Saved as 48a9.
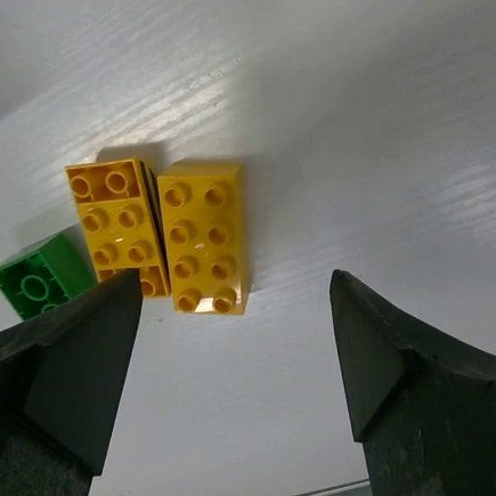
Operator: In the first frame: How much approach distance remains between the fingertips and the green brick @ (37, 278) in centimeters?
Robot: 2.9
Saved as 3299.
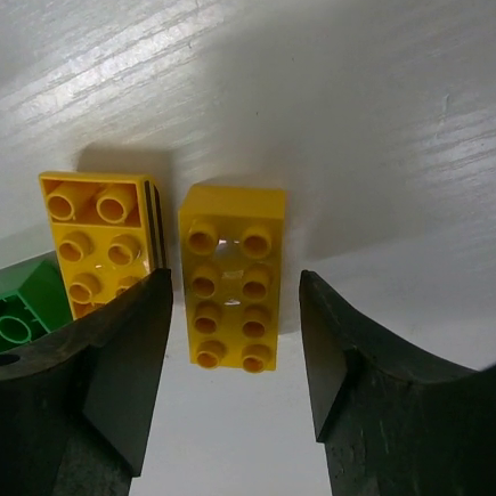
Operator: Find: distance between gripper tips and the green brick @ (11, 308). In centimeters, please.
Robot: 8.3
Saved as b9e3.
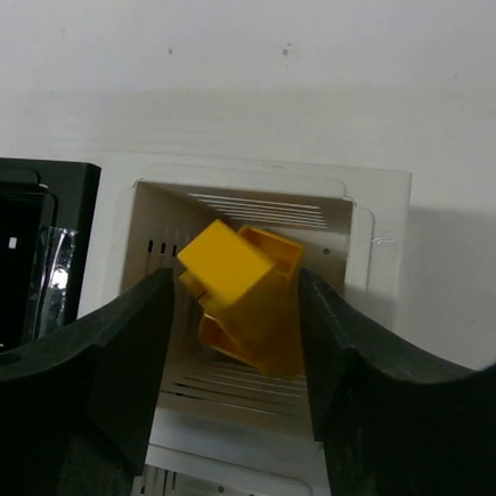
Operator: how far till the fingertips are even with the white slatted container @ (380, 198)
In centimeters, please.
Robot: 1.3
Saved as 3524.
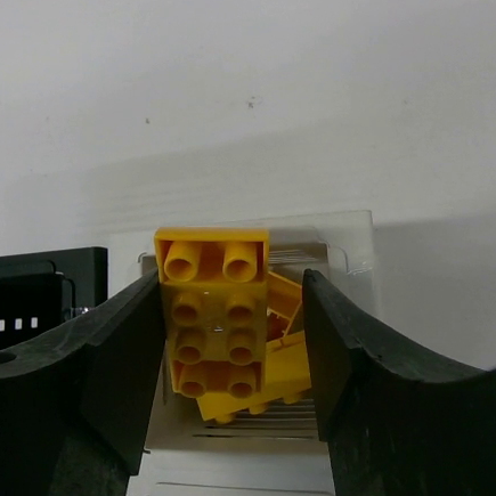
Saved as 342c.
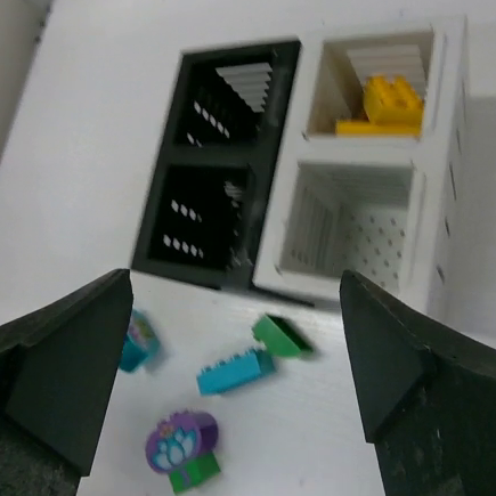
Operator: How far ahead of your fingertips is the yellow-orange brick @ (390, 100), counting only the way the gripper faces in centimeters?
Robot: 17.9
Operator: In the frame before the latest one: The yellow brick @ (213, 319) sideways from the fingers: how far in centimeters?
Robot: left by 0.6
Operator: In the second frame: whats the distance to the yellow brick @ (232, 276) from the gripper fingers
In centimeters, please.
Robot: 1.1
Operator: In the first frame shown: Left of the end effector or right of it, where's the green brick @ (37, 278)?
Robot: left
